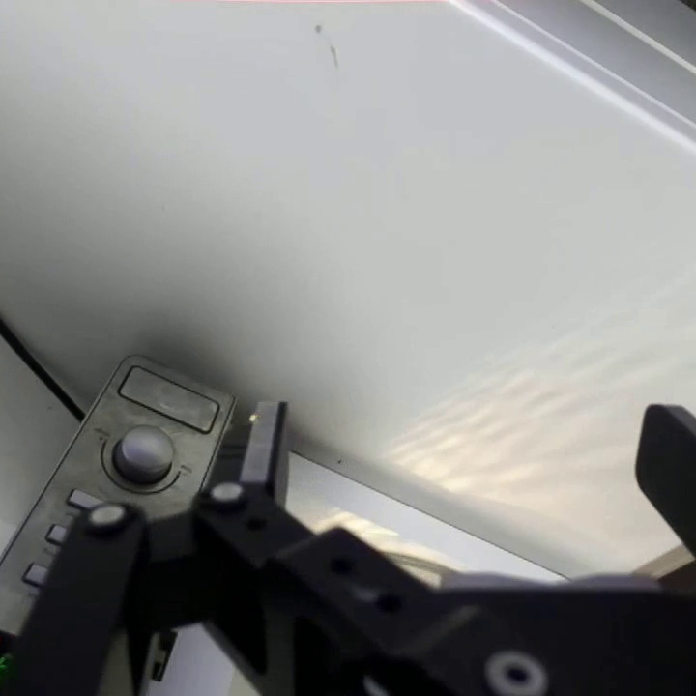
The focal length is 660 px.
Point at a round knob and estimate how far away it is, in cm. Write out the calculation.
Location: (144, 446)
Edges: (123, 477), (165, 434)
Apparent size = sqrt((165 - 123)^2 + (477 - 434)^2) = 60 px
Actual size: about 3.2 cm
Depth = focal length * actual size / apparent size = 660 * 3.2 / 60 = 35.2 cm
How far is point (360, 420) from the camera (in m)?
0.458
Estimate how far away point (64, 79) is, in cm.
33.2
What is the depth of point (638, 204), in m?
0.328
